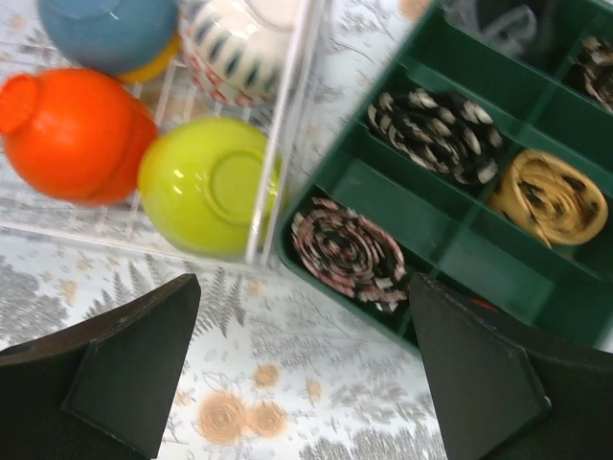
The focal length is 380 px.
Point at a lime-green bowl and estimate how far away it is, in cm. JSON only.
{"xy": [198, 174], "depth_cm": 24.5}
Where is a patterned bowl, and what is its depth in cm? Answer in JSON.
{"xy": [235, 40], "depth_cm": 26.9}
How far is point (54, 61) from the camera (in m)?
0.400
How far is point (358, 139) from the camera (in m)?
0.322
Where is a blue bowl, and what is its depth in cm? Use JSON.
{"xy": [113, 37], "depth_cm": 28.4}
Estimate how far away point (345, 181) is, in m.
0.359
